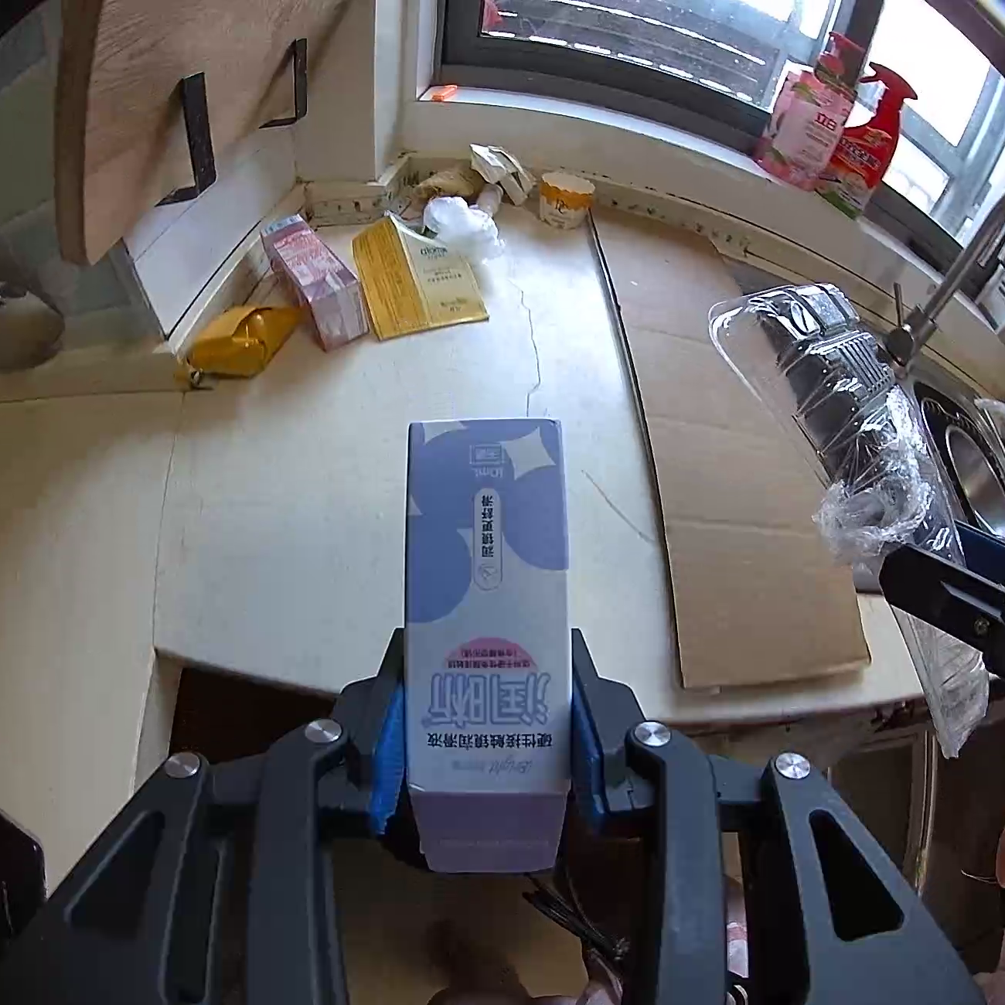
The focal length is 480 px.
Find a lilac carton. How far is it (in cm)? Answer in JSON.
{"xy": [488, 650], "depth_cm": 9.7}
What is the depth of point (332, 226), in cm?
39.9
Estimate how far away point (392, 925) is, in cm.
66.8
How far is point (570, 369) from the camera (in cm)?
32.5
